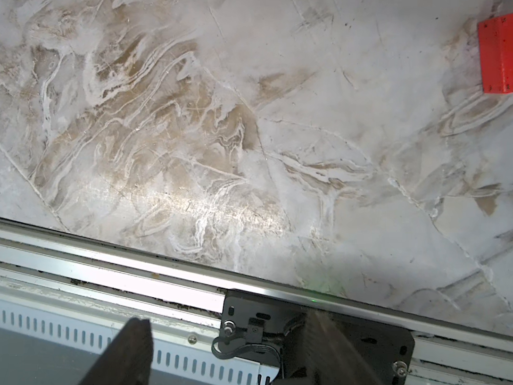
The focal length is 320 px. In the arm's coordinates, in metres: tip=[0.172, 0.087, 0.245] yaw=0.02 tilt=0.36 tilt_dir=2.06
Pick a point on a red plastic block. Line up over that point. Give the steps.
Red plastic block: pixel (508, 34)
Spot straight below the gripper: (270, 170)
Error right in the image ≈ 0.185 m
Error up in the image ≈ 0.115 m
Image right, in the arm's axes = (cos(yaw), sin(yaw)) = (cos(0.02), sin(0.02)) = (1.000, 0.020)
Image up, in the arm's axes = (-sin(yaw), cos(yaw)) = (-0.020, 1.000)
Move = error right × image right + error up × image up = 0.185 × (1.000, 0.020) + 0.115 × (-0.020, 1.000) = (0.183, 0.119) m
Goal = tip + move = (0.172, 0.087) + (0.183, 0.119) = (0.355, 0.206) m
Length of the move = √(0.183² + 0.119²) = 0.218 m
Lined up before the move (within 0.02 m)? 0.218 ≥ 0.02, so no
